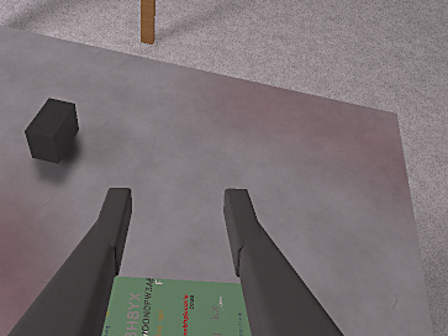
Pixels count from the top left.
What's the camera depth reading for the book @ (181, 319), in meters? approx. 0.39 metres
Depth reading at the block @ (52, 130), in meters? approx. 0.47 metres
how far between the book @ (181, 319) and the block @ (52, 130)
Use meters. approx. 0.26 metres
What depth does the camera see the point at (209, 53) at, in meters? approx. 2.24 metres
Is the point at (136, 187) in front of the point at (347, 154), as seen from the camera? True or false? true
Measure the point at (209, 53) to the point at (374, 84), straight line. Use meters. approx. 0.92 metres
